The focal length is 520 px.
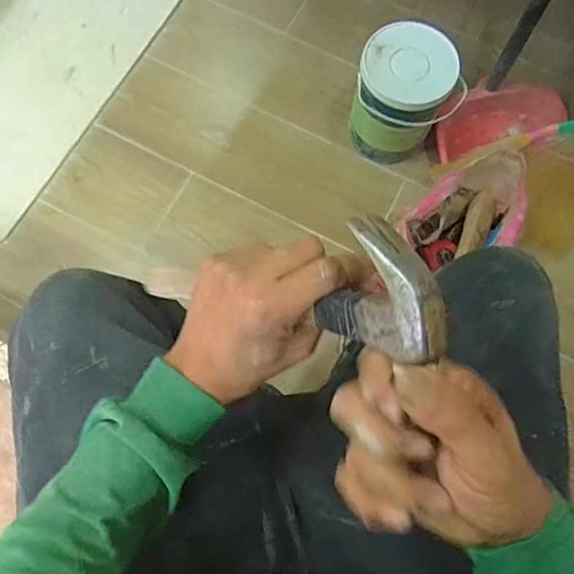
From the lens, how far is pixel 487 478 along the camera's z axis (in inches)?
9.89

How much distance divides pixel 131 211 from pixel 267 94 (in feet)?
1.353

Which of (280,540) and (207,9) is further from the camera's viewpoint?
(207,9)

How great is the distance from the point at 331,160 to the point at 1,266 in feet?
2.314

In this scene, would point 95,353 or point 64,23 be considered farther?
point 64,23

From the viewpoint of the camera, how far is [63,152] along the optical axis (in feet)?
3.595

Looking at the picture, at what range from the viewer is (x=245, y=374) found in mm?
341

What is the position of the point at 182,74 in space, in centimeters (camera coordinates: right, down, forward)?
(-22.9, -46.9, 114.0)

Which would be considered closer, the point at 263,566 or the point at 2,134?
the point at 263,566

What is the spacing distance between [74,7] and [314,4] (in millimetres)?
570

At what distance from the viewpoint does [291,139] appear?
1109mm

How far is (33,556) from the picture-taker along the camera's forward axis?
0.313m

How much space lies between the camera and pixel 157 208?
3.505ft

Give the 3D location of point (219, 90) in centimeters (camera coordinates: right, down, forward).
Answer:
(-15.3, -44.5, 117.3)

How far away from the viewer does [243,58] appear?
119.7 cm

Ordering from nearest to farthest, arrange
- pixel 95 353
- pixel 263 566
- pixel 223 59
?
pixel 263 566, pixel 95 353, pixel 223 59

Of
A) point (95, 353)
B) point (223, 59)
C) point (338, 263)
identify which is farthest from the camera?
point (223, 59)

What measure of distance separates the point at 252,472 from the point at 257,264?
0.674 ft

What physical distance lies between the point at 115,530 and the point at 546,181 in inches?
38.49

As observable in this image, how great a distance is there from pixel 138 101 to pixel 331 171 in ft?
1.460

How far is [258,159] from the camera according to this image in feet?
3.640

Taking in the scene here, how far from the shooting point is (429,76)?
0.906m

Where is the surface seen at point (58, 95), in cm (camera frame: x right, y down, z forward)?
(-50.3, -42.1, 113.6)
